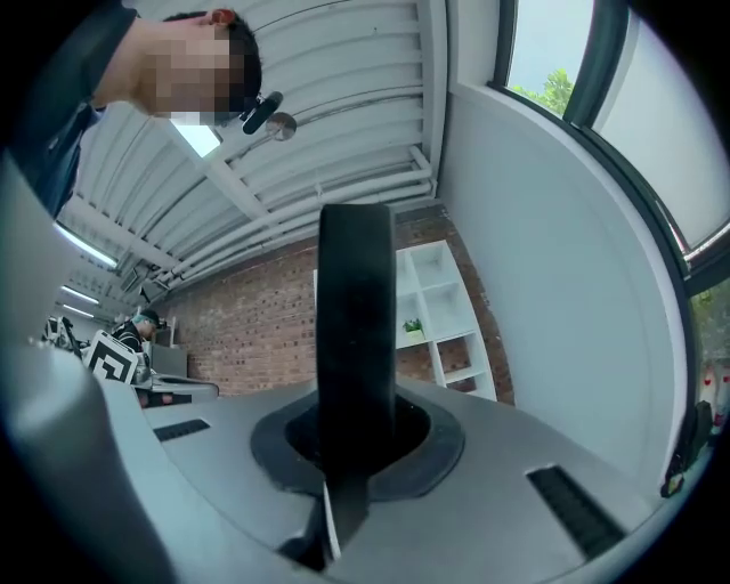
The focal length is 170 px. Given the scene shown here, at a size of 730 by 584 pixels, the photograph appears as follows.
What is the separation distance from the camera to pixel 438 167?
1315 mm

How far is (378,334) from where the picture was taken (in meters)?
0.066

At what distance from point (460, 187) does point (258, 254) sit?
2247 millimetres

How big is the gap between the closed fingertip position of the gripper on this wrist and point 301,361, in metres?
1.495

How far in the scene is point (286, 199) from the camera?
1.641m

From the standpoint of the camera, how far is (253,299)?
1689mm

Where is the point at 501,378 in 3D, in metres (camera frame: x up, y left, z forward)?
(-0.688, -1.054, 1.047)

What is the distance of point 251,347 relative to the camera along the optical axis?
151.0cm

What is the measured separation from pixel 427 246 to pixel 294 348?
137.6 centimetres

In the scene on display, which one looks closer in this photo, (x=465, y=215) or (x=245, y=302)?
(x=465, y=215)

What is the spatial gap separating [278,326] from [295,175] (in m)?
1.487

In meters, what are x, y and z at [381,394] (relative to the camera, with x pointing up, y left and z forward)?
(-0.044, -0.007, 0.066)

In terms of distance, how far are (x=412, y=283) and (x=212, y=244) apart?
6.918 feet

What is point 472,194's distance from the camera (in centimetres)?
107.7

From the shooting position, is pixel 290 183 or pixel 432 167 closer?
pixel 432 167

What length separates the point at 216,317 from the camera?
1728mm

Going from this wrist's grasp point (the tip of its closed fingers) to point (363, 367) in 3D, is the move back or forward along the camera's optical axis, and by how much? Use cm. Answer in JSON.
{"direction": "back", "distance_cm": 4.2}

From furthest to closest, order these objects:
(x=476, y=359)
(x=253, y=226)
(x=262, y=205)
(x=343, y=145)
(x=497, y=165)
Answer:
(x=262, y=205) > (x=253, y=226) > (x=343, y=145) > (x=476, y=359) > (x=497, y=165)

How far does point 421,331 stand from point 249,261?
81.97 inches

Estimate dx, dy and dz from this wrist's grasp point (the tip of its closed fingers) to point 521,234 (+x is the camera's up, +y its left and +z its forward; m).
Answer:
(0.359, -0.871, 0.629)

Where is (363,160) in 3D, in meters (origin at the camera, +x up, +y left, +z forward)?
(1.242, 0.021, 1.427)

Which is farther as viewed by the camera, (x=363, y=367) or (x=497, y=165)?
(x=497, y=165)

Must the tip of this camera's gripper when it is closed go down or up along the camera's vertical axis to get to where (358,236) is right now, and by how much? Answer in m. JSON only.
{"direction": "up", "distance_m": 0.074}

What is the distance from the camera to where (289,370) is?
137.0 centimetres

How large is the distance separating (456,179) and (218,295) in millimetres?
2920

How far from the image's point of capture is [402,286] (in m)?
1.346

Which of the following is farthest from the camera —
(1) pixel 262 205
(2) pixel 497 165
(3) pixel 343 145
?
(1) pixel 262 205
